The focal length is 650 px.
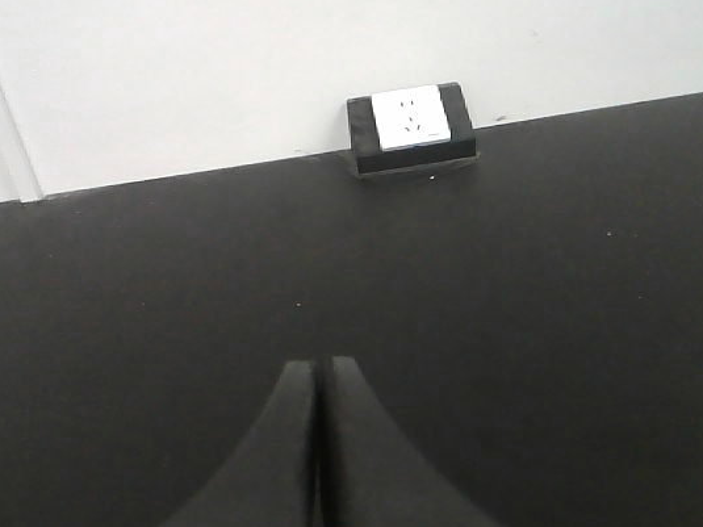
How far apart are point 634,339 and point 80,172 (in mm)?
689

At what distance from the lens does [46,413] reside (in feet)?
1.583

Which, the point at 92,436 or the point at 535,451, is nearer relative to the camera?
the point at 535,451

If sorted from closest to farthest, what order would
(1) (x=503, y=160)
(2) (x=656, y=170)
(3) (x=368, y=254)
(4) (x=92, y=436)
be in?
(4) (x=92, y=436) < (3) (x=368, y=254) < (2) (x=656, y=170) < (1) (x=503, y=160)

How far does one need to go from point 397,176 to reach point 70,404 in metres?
0.440

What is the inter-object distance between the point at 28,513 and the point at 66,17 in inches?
22.43

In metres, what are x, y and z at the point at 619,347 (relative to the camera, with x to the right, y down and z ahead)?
(0.190, 0.060, 0.476)

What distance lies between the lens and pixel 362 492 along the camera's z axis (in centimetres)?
7.5

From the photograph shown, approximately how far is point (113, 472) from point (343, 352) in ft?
0.601

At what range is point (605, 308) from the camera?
0.514m

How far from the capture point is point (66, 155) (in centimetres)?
82.5

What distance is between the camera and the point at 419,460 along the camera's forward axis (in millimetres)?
81

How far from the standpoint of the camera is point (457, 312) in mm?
532

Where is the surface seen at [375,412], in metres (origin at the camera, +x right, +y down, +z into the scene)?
(0.003, 0.022, 0.098)

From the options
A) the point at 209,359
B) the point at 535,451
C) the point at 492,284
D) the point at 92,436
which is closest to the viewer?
the point at 535,451

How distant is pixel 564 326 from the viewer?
1.643 feet

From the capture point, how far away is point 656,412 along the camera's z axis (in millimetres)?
421

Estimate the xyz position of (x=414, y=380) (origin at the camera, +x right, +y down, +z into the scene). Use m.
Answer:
(0.045, 0.084, 0.469)

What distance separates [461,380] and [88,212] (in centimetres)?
53.6

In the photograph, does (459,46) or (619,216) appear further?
(459,46)

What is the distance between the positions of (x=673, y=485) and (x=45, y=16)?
765mm

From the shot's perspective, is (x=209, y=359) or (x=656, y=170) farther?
(x=656, y=170)

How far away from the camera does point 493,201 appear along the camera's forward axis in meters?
0.687
